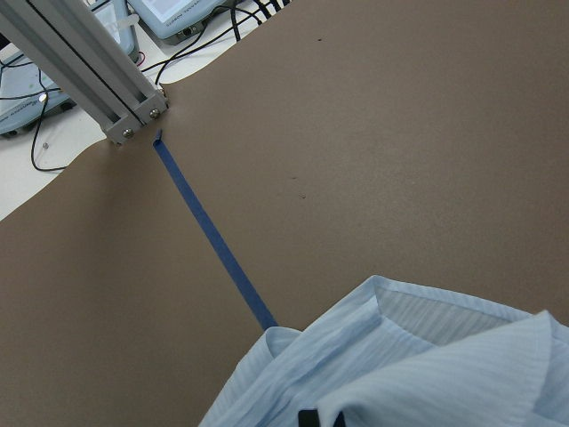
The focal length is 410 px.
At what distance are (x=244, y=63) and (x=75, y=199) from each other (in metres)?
0.217

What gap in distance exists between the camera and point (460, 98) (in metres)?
0.310

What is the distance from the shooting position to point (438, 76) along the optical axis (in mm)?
328

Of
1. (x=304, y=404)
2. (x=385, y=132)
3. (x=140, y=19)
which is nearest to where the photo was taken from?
(x=304, y=404)

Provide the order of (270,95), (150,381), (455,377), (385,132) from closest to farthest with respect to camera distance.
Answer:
(455,377)
(150,381)
(385,132)
(270,95)

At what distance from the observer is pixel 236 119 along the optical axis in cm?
38.4

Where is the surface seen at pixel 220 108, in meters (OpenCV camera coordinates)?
(-0.063, -0.100, 0.399)

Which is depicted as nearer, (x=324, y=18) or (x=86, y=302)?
(x=86, y=302)

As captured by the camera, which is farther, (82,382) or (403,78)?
(403,78)

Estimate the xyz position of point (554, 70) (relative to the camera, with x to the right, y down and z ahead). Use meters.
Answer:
(0.193, -0.102, 0.294)

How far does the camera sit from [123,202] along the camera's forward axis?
1.250 ft

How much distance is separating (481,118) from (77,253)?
35.1 centimetres

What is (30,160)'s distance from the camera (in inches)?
26.03

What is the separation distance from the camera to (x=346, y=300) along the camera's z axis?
262 mm

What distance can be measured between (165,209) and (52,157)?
39.9cm

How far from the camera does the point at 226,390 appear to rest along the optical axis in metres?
0.258

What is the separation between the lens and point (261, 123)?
371 mm

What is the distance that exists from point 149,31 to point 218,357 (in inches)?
24.91

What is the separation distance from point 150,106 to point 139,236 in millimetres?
135

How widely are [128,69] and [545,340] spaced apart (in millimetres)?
372

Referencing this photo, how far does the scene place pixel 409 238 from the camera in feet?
0.886

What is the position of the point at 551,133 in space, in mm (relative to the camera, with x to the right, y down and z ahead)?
(176, -52, 271)

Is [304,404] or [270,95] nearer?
[304,404]
